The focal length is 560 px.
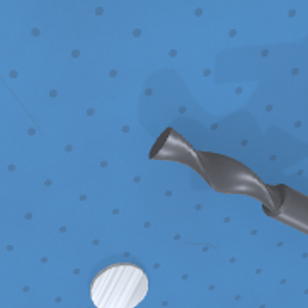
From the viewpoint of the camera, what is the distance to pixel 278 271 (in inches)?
8.86

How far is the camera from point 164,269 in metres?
0.21

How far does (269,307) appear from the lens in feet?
0.76

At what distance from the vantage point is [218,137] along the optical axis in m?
0.19
